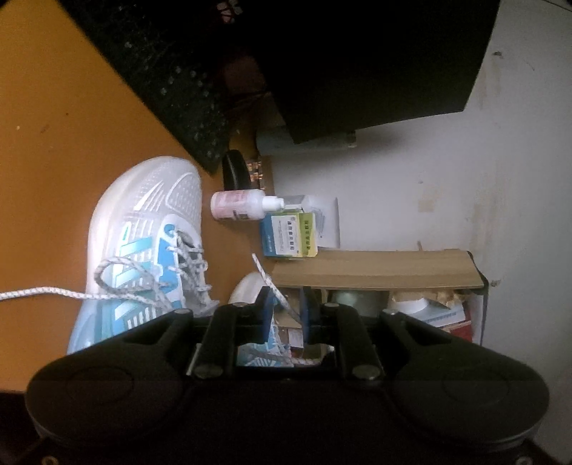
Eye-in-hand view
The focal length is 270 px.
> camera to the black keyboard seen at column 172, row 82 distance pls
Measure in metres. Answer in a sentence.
In this image, the depth of the black keyboard seen at column 172, row 82 is roughly 0.245m.
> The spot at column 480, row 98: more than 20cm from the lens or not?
Yes
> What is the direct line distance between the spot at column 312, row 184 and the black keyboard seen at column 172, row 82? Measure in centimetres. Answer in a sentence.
In the real scene, the spot at column 312, row 184 and the black keyboard seen at column 172, row 82 are separated by 45.7cm, point to point.
